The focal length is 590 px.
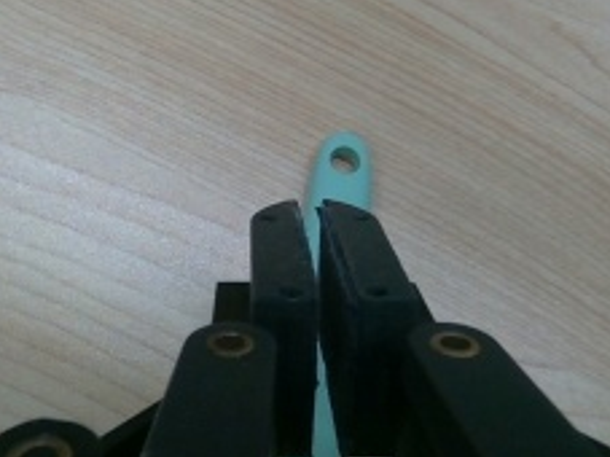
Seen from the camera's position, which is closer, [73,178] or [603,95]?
[73,178]

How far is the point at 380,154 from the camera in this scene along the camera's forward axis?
0.534 feet

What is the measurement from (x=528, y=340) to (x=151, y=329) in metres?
0.10

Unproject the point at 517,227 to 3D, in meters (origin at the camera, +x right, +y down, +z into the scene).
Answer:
(0.057, -0.001, 0.163)

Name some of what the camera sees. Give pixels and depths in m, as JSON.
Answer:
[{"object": "teal utensil handle", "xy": [342, 165], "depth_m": 0.161}]

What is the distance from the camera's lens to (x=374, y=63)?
0.17m

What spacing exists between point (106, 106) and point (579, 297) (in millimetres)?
136

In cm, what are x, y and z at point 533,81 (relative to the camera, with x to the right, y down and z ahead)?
(6.6, -4.3, 17.5)

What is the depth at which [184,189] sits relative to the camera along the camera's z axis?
0.15 m

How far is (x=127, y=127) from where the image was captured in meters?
0.15

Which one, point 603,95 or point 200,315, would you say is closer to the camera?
point 200,315

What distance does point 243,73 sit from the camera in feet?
0.54

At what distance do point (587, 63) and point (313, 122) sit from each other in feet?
0.28

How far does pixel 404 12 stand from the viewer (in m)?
0.17

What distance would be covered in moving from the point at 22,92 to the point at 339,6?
0.309 feet

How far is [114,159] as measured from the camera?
0.499ft

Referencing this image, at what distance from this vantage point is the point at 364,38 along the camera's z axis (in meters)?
0.17
